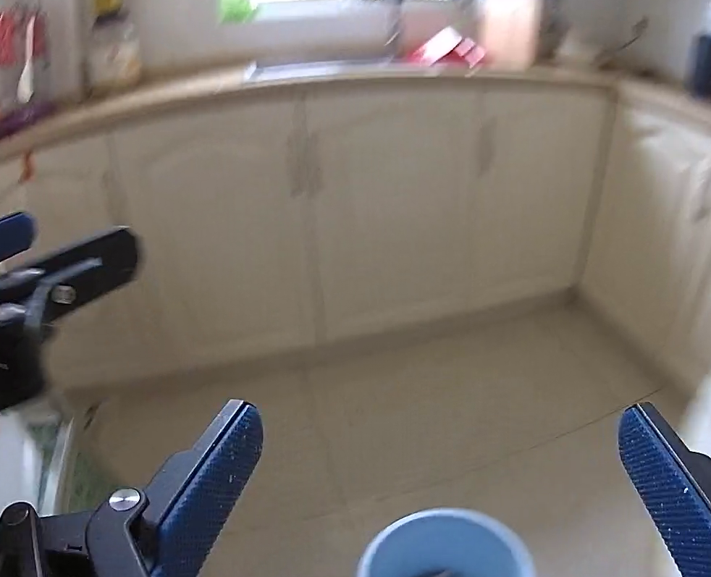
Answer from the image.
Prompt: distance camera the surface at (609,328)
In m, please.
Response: Approximately 1.297 m.

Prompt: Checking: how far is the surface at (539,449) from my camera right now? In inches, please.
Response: Close to 38.4 in.

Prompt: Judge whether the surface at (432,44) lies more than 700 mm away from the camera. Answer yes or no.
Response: yes

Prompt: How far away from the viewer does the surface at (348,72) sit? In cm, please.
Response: Somewhere near 87.4 cm.

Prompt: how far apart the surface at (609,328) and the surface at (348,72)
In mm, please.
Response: Looks like 1119 mm.

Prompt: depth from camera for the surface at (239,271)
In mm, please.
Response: 1062 mm, roughly.

